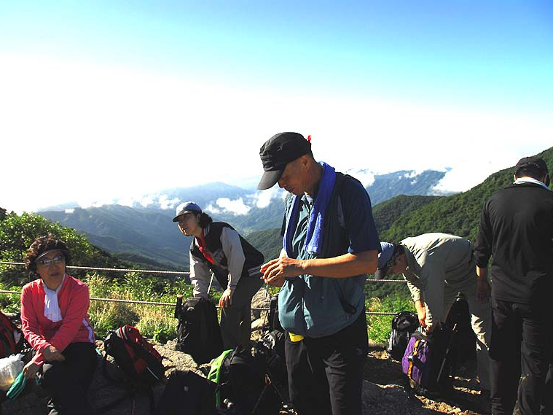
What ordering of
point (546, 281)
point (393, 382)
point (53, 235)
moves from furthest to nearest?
point (393, 382)
point (53, 235)
point (546, 281)

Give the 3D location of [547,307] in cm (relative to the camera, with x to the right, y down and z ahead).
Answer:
(197, 73, 294)

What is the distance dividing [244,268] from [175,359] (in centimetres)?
140

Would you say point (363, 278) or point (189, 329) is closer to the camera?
point (363, 278)

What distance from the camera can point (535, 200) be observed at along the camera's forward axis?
9.73 feet

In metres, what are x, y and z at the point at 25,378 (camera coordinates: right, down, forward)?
(-2.09, 1.42, 3.23)

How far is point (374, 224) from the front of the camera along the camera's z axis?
2093 millimetres

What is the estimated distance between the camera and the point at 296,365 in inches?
97.0

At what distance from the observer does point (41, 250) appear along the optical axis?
3.44 meters

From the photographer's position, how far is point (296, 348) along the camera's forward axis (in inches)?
97.4

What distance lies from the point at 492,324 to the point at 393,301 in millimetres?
5338

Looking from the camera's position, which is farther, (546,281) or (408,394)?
(408,394)

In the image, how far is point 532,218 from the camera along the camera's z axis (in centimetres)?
294

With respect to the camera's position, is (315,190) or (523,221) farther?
(523,221)

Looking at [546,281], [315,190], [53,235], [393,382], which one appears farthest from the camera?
[393,382]

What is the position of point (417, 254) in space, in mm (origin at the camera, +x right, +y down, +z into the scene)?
(1331, 447, 3766)

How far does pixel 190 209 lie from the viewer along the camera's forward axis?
13.2 feet

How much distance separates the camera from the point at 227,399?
3396mm

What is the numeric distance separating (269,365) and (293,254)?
154 cm

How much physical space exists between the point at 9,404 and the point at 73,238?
18.2 meters

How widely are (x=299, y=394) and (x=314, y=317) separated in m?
0.56

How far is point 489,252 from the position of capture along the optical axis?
131 inches

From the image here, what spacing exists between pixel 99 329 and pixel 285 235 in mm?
4477
